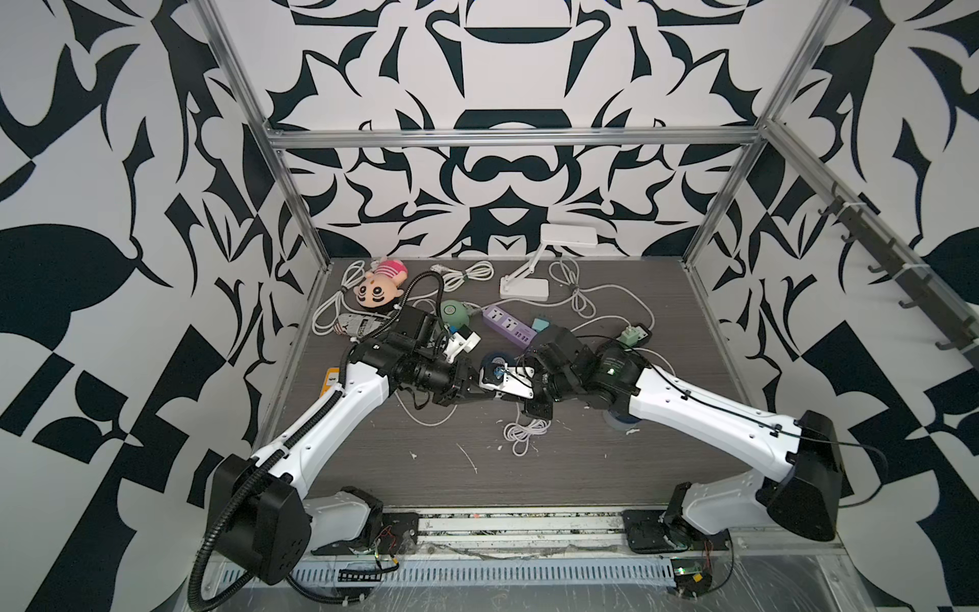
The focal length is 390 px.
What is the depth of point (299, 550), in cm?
43.6
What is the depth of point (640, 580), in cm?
70.9
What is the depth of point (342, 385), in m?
0.502
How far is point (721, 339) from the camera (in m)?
1.099
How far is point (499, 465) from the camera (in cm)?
84.2
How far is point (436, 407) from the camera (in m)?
0.921
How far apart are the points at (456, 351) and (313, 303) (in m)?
0.678
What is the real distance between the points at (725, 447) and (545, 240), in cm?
60.4
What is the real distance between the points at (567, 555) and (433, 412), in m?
0.396
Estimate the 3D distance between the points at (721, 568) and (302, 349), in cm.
106.9
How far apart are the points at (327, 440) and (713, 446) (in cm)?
47.4
